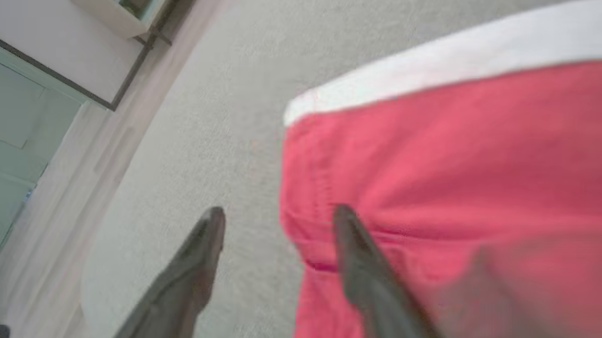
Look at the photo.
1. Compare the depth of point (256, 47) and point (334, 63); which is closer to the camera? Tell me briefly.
Point (334, 63) is closer to the camera.
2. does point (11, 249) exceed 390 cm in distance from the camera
no
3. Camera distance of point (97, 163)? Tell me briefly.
Point (97, 163) sits about 175.7 cm away.
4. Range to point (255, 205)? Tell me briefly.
Estimated at 21.3 cm.
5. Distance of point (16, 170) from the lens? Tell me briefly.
Point (16, 170) sits about 240.3 cm away.
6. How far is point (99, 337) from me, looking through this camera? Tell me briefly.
29.6 cm.
